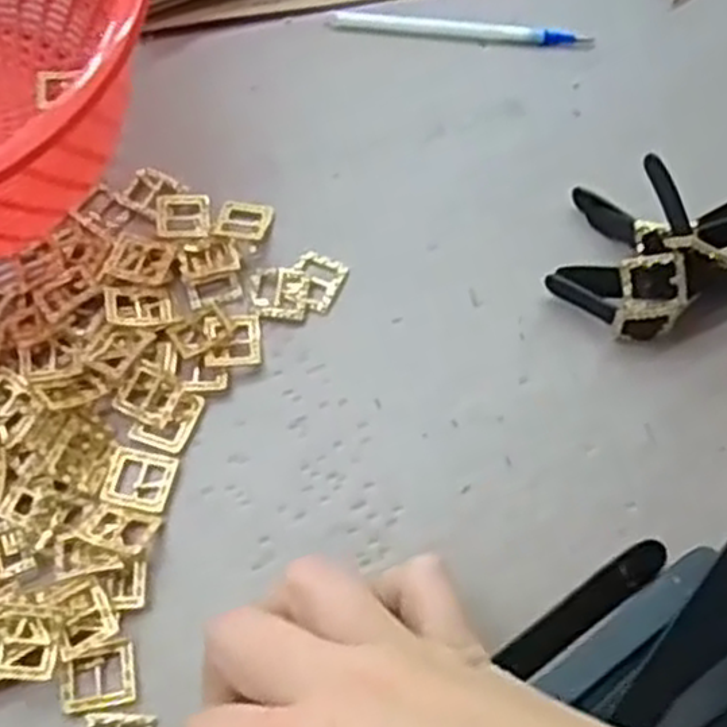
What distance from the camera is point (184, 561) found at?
30.7 cm

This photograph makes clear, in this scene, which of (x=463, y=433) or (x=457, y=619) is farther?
(x=463, y=433)

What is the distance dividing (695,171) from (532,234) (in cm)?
7.0

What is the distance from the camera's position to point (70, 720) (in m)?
0.289

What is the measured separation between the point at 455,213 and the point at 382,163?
3.6 cm

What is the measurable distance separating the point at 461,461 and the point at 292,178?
0.427 ft

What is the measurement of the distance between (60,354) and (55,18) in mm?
153

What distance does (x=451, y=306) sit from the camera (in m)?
0.343

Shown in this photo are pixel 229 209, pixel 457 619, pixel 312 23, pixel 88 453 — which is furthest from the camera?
pixel 312 23

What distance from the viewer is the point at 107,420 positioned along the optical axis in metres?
0.325

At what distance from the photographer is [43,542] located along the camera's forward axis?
1.002 ft

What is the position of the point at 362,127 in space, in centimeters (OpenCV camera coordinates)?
(0.0, -9.3, 37.9)

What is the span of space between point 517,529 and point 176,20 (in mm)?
247

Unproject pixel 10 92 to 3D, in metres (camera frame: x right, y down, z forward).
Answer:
(-0.139, -0.107, 0.389)

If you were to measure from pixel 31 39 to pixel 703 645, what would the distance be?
0.342m

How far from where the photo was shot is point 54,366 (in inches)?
13.15

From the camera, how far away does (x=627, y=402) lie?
324 mm

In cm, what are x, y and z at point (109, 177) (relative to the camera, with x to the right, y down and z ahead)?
(-9.6, -7.0, 37.1)

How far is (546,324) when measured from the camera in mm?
339

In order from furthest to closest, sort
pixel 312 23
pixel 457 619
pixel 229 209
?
pixel 312 23 > pixel 229 209 > pixel 457 619

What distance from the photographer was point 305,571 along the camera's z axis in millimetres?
266

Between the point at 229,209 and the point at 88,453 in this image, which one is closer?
the point at 88,453

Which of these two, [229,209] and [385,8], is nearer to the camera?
[229,209]
